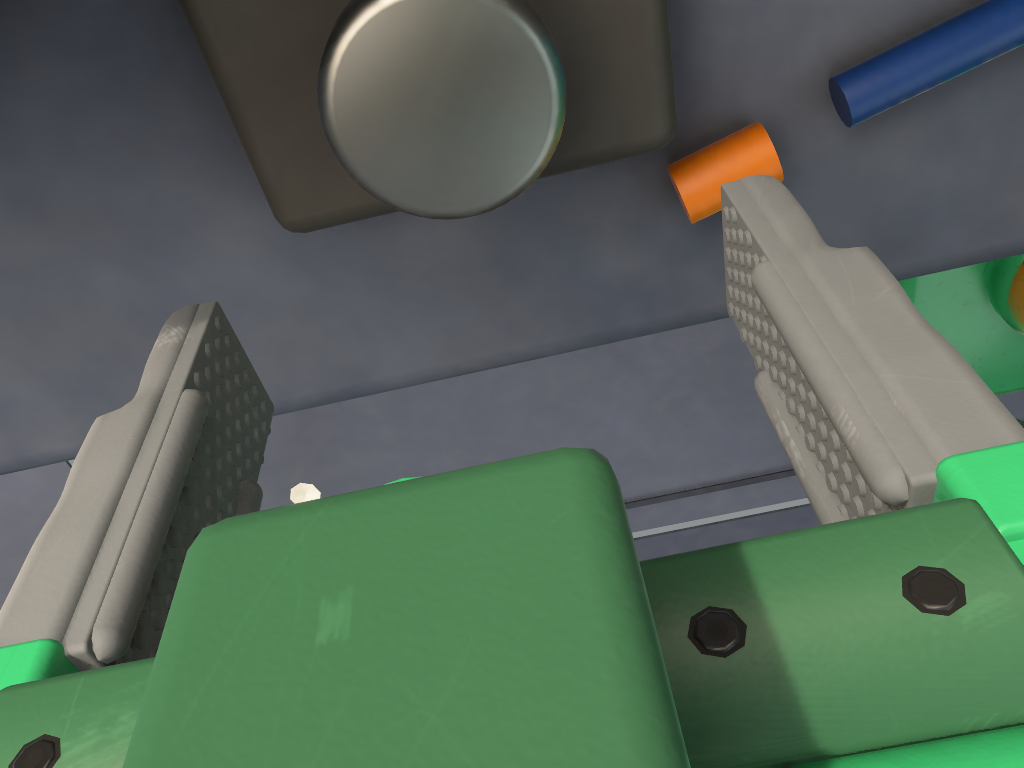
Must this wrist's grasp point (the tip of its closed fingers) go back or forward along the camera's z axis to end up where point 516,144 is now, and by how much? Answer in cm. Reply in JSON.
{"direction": "forward", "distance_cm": 2.8}

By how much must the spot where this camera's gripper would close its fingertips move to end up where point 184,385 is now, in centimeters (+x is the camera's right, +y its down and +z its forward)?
(-4.7, 1.6, -2.5)

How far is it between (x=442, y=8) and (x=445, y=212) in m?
0.05

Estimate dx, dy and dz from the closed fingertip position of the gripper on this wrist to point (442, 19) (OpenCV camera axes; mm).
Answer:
(-8, -60, 10)

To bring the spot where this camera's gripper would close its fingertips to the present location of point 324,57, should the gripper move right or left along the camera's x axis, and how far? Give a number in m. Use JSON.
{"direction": "left", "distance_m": 0.034}

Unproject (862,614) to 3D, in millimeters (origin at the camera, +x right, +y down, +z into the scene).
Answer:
(28, 19, 66)

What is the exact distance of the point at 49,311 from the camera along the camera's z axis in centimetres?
27.8

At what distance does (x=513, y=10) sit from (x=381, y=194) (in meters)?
0.05

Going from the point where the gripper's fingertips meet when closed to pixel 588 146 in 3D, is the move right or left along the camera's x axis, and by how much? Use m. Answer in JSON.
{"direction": "right", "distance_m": 0.027}

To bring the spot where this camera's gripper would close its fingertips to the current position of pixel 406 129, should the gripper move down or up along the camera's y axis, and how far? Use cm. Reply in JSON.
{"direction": "up", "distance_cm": 4.1}

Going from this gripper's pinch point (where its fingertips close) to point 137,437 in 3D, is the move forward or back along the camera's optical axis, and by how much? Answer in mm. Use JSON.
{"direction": "back", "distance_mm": 35}

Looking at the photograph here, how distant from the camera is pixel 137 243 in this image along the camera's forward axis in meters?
0.26

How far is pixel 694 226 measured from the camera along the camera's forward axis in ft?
0.91

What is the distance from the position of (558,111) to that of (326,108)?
0.169ft

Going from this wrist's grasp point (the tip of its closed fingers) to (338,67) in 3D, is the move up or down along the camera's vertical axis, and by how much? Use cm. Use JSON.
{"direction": "up", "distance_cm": 5.2}

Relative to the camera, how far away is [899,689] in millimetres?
60

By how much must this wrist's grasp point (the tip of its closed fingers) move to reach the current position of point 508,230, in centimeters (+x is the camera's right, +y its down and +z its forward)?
(0.5, -3.6, 11.4)

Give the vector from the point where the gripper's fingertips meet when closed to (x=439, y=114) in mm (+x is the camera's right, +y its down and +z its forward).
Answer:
(-10, -44, 23)

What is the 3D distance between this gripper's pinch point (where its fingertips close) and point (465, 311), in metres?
0.13

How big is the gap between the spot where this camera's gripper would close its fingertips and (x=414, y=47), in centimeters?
5.9
